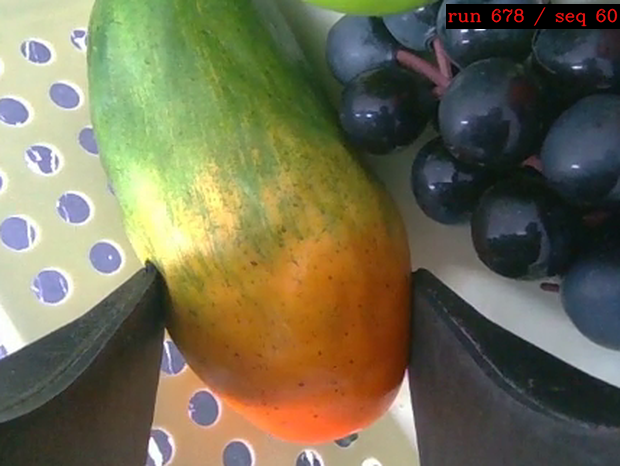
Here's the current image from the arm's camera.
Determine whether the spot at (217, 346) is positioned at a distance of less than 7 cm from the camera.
Nope
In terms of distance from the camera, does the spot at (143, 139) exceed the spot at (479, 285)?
Nope
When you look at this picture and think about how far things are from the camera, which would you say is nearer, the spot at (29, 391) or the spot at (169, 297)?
The spot at (29, 391)
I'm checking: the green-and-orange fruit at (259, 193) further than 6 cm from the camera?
Yep
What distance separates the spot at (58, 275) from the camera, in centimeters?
14.6 cm
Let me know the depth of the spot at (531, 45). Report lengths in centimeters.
11.0 cm
